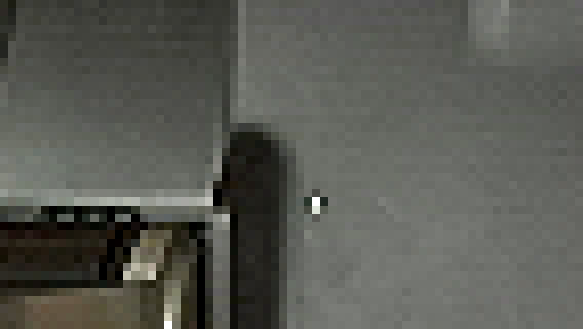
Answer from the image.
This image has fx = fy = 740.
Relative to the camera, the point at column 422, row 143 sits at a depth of 0.408 m.
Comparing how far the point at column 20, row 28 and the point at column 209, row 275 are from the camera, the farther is the point at column 20, row 28.
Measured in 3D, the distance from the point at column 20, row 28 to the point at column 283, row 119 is 0.212 m.
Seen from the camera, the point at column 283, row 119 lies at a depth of 0.417 m.
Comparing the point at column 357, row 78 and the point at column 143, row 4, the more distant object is the point at column 143, row 4.
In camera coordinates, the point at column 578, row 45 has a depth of 0.403 m.
